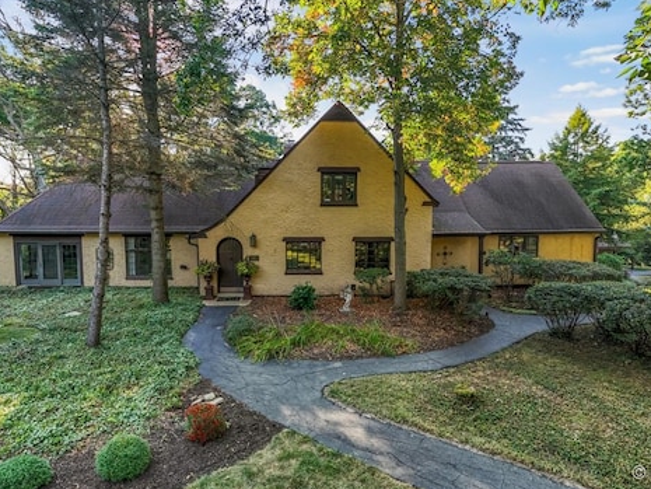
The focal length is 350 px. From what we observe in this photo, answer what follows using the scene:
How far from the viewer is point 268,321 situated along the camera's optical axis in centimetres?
1025

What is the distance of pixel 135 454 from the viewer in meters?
4.25

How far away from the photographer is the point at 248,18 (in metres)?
6.14

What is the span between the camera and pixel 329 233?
13.4 metres

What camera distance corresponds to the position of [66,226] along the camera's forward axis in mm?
14959

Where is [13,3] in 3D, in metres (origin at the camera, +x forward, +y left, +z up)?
(8.50, 7.35, 5.68)

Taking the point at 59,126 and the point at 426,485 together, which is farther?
the point at 59,126

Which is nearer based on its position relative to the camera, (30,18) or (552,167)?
(30,18)

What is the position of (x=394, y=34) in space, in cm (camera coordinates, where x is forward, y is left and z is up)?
(940, -185, 561)

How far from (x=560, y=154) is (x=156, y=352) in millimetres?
29991

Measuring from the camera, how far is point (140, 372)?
7.02 m

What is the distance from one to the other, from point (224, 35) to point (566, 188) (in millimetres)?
17880

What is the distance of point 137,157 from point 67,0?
4.21 meters

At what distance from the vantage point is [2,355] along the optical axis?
7787 millimetres

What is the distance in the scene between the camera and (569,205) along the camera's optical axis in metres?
16.8

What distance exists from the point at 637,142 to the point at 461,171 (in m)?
7.30

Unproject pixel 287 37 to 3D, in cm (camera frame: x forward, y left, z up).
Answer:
(985, 104, 577)

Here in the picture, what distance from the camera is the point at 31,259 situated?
1538cm

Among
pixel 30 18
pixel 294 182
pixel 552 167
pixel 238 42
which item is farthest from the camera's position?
pixel 552 167

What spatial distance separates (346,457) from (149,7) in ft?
36.5

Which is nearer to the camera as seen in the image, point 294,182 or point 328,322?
point 328,322

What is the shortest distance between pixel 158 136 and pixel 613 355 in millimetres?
13108

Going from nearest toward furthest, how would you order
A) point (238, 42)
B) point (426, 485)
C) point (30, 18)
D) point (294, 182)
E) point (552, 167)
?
1. point (426, 485)
2. point (238, 42)
3. point (30, 18)
4. point (294, 182)
5. point (552, 167)
